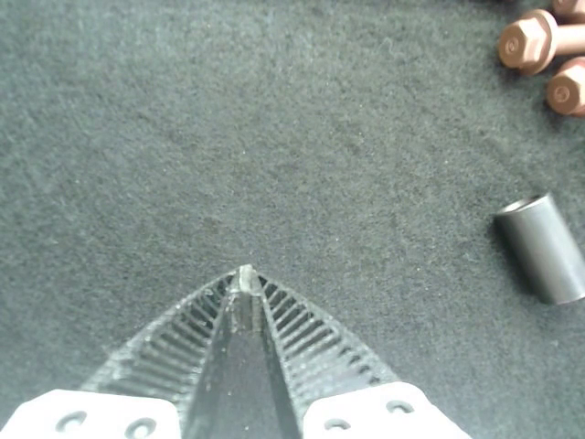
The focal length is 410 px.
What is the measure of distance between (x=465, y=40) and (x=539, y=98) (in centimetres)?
3.6

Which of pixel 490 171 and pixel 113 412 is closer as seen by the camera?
pixel 113 412

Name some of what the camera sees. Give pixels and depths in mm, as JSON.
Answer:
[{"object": "sleeve", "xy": [542, 248], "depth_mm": 139}]

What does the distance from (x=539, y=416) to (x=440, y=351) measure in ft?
0.140

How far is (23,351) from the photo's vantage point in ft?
0.435

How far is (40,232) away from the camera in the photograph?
13.6 cm

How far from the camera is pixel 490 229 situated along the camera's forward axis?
150 mm

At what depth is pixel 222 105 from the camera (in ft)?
0.478

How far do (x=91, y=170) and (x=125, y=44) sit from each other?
0.149ft

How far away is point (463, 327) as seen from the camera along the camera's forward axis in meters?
0.146

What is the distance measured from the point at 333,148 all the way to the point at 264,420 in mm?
92

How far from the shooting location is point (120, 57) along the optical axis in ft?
0.473

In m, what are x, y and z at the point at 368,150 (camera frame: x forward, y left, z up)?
(0.149, -0.030, 0.022)

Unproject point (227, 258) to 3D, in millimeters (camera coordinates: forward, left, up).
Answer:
(141, 20, -16)

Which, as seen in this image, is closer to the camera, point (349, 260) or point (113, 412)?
point (113, 412)

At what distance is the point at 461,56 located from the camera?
0.157 m

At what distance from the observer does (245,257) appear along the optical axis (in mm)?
141
